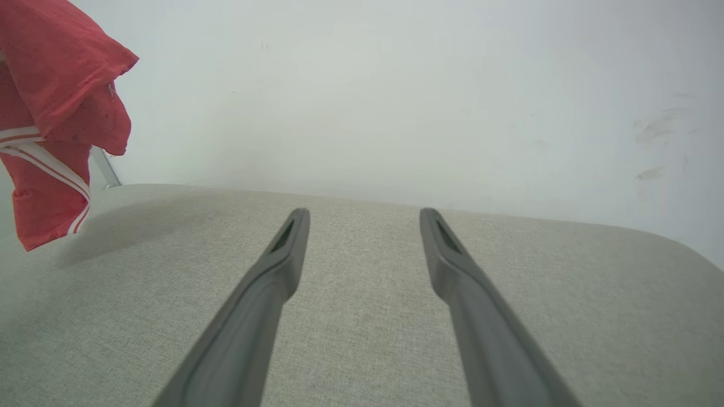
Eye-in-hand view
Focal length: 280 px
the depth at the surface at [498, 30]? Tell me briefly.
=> Its depth is about 450 mm.
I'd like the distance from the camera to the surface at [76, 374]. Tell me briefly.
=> The camera is 226 mm from the surface at [76, 374].
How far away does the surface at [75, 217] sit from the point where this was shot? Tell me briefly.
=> The surface at [75, 217] sits about 324 mm away.
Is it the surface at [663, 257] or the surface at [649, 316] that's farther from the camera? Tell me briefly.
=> The surface at [663, 257] is the more distant one.
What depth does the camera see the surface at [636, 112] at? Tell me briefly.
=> Close to 451 mm.
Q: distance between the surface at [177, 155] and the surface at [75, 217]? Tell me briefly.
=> ~489 mm
